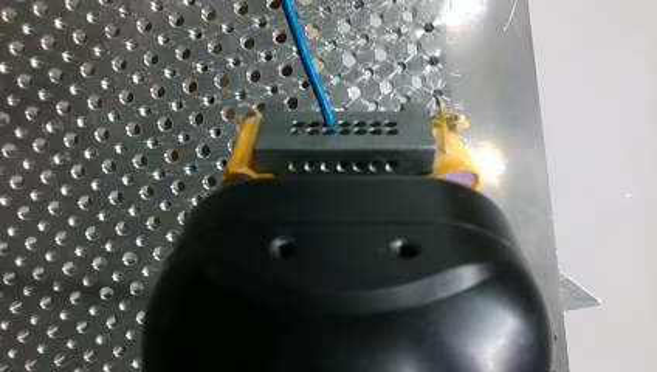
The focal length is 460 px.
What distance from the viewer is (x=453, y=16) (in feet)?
0.932

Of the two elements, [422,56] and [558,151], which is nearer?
[422,56]

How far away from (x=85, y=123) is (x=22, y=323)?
0.138 meters

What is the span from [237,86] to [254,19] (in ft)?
0.136

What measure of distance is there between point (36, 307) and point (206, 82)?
0.184m

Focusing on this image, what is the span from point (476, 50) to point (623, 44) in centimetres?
10.5

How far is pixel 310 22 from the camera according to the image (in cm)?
28.4

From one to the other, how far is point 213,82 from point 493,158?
0.182 meters

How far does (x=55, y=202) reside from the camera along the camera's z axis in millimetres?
297

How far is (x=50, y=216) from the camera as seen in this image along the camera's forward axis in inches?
11.71

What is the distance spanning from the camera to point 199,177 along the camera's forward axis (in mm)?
294

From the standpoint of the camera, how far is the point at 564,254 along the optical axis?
319mm

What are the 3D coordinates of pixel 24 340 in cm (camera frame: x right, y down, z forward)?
(-20.0, 9.9, 30.7)

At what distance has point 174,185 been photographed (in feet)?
0.969

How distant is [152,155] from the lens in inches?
11.53

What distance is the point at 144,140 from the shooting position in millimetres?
292

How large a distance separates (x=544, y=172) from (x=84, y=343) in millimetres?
317

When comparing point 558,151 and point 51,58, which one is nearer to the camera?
point 51,58

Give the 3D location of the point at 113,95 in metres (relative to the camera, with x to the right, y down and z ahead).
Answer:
(-0.132, -0.059, 0.289)

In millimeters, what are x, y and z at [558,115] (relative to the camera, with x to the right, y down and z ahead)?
(152, -49, 306)
